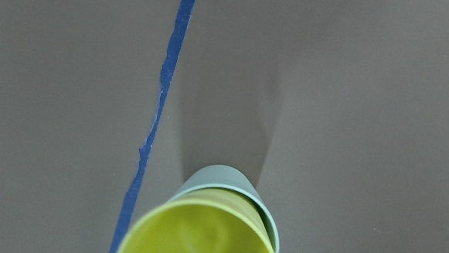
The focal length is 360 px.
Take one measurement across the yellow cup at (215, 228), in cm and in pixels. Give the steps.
Real size ≈ 7.4 cm
Edge pixels: (131, 228), (265, 228)
Size in pixels = 265 - 131 = 134 px
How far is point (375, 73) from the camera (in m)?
0.274
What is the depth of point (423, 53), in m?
0.271
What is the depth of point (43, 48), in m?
0.272
